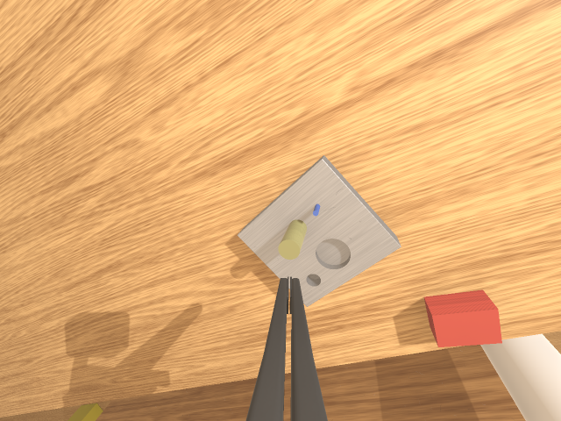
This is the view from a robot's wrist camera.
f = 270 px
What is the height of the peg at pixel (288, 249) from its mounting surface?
40 mm
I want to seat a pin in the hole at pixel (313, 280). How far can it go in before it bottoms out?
12 mm
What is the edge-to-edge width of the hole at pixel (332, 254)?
30 mm
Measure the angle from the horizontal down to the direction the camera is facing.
67°
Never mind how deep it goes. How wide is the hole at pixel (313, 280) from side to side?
13 mm
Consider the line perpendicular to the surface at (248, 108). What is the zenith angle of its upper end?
0°
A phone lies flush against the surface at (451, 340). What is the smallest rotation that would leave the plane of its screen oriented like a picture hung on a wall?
90°
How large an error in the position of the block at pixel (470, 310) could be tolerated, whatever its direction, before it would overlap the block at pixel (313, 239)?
64 mm
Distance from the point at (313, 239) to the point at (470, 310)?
139 mm
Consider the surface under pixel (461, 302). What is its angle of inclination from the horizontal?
90°
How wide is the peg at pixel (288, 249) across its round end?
16 mm
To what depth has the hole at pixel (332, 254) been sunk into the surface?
8 mm
